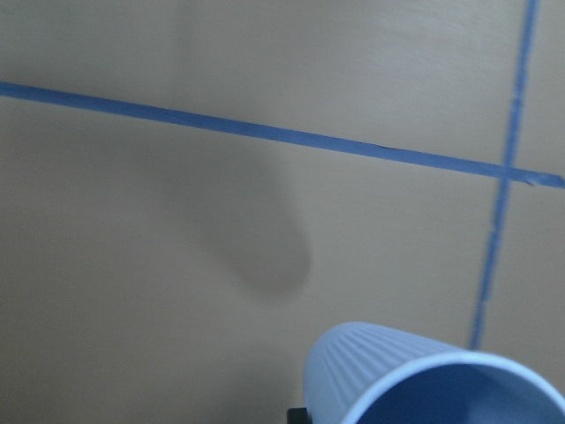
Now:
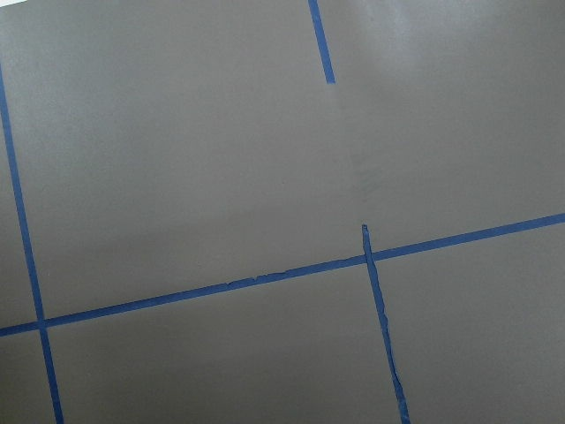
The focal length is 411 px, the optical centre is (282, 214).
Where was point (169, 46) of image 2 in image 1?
out of view
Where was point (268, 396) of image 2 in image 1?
out of view
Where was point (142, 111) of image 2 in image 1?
out of view
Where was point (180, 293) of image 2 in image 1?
out of view
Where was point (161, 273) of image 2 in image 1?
out of view
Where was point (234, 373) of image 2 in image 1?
out of view
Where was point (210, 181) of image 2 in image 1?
out of view
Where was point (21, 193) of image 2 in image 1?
out of view
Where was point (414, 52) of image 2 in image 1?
out of view
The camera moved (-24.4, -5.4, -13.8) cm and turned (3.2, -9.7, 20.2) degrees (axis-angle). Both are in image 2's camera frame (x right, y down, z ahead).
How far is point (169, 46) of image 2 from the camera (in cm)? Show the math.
In image 1: out of view, so can't triangulate
Depth by eye: about 49.7 cm
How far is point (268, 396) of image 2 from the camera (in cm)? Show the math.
In image 1: out of view, so can't triangulate
Depth by eye: about 47.3 cm
